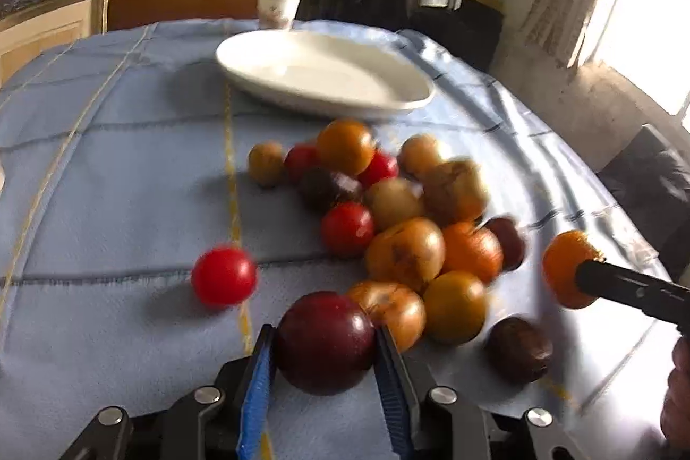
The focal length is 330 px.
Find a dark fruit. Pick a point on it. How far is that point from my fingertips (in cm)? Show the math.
Where the fingertips would meet: pixel (323, 338), depth ≈ 13.1 cm
Dark fruit: pixel (324, 343), depth ≈ 10.9 cm
Ahead = object depth - fingertip depth = 10.9 - 13.1 = -2.2 cm
Right of the fingertips ≈ 0.0 cm
Down from the fingertips ≈ -0.4 cm
Distance = sqrt(ahead^2 + right^2 + down^2) = sqrt((-2.2)^2 + 0.0^2 + (-0.4)^2) = 2.2 cm
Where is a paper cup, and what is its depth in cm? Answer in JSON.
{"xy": [277, 5], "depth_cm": 41.8}
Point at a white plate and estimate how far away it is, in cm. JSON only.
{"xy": [297, 70], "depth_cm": 37.1}
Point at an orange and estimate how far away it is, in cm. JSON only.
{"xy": [572, 247], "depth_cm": 14.5}
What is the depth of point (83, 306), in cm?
14.0
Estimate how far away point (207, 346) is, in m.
0.145
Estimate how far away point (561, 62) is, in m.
1.001
